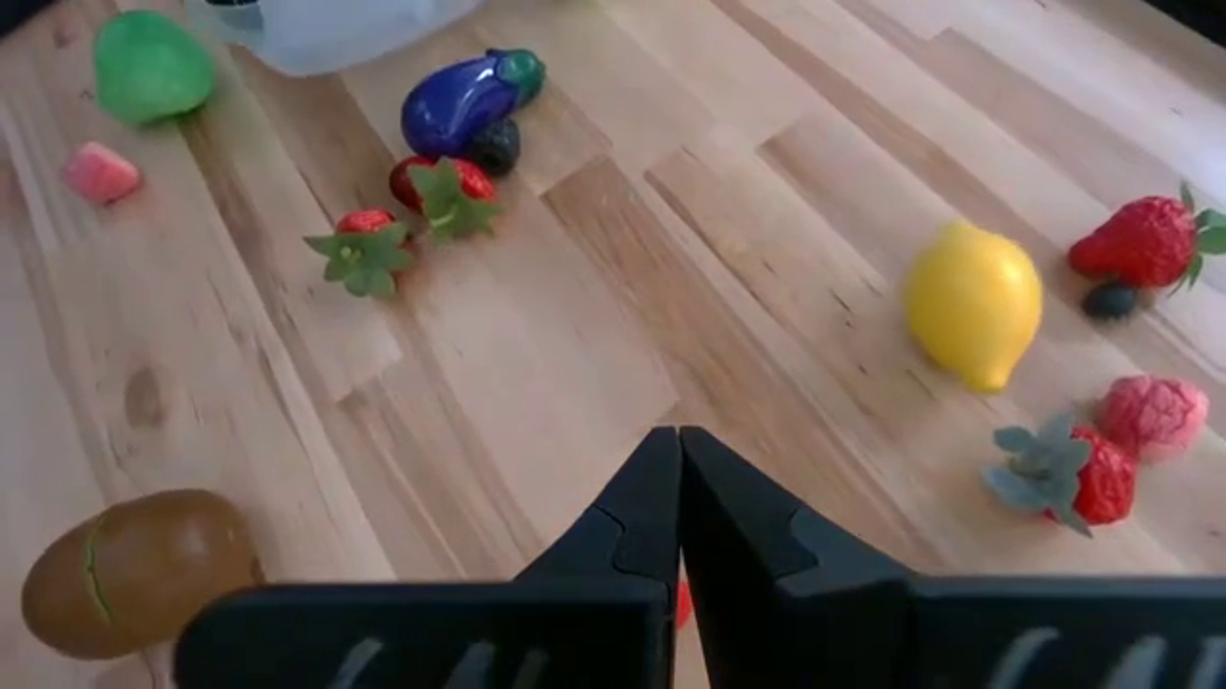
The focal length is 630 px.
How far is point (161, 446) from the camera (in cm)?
26.7
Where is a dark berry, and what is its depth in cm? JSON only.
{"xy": [491, 152], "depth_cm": 28.4}
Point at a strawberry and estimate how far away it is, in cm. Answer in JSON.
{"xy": [368, 245], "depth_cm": 25.9}
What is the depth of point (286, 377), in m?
0.272
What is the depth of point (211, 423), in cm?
26.8
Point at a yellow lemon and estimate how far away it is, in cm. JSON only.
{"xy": [972, 295], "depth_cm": 20.3}
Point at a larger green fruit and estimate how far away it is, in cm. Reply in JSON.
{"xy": [156, 69], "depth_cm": 30.9}
